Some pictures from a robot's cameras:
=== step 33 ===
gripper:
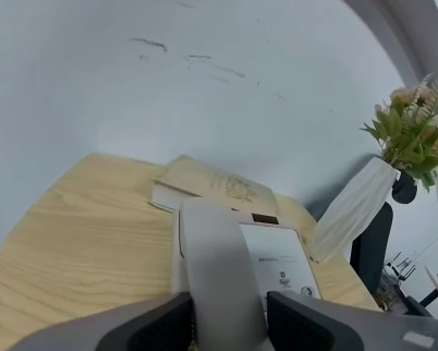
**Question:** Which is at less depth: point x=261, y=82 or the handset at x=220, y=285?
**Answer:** The handset at x=220, y=285

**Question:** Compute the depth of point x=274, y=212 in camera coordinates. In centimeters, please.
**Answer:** Roughly 27.8 centimetres

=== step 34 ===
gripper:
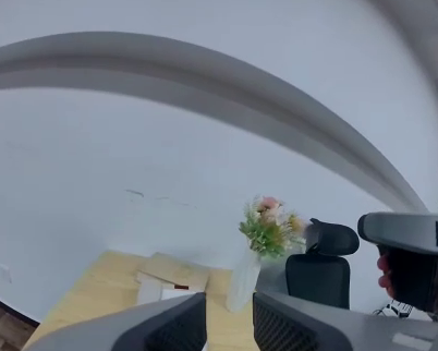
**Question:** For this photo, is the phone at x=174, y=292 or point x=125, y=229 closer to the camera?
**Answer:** The phone at x=174, y=292

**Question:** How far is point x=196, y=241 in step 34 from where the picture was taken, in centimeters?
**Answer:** Roughly 63.2 centimetres

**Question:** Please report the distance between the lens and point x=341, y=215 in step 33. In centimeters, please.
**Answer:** Roughly 22.6 centimetres

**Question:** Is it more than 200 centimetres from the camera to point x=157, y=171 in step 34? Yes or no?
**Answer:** No

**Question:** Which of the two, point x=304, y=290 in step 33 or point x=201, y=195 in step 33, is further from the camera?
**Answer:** Point x=201, y=195 in step 33

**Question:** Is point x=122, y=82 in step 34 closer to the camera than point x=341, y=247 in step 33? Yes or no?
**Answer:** No

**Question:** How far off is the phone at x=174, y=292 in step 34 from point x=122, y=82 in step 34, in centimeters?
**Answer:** Roughly 77.3 centimetres

